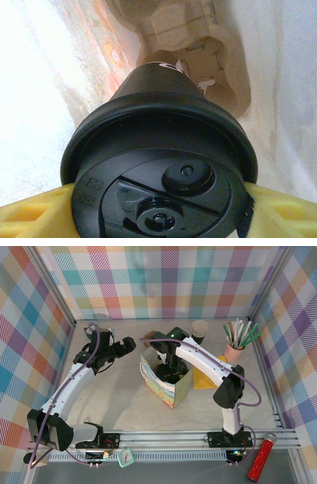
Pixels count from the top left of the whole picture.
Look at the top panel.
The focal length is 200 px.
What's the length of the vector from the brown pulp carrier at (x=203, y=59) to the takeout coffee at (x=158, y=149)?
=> 6.2 in
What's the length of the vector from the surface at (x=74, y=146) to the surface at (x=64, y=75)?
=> 8.1 in
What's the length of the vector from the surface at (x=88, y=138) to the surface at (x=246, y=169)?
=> 2.7 in
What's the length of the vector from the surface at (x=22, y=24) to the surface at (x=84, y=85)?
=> 3.7 in
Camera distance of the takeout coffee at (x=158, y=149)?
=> 2.4 in
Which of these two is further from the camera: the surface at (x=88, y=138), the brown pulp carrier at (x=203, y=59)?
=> the brown pulp carrier at (x=203, y=59)
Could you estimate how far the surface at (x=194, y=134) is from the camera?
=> 2.7 in
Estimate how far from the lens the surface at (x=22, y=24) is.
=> 8.8 in
